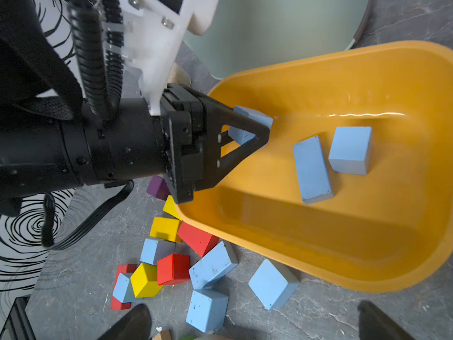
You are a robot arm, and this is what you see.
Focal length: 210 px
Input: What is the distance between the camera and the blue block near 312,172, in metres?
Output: 0.210 metres
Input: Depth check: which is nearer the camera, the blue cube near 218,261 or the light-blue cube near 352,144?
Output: the light-blue cube
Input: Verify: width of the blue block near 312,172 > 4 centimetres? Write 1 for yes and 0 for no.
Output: 0
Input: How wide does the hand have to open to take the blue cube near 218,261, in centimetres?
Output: 3.2 centimetres
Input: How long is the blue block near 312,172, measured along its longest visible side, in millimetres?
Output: 62 millimetres
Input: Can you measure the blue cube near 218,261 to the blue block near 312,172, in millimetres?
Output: 138 millimetres
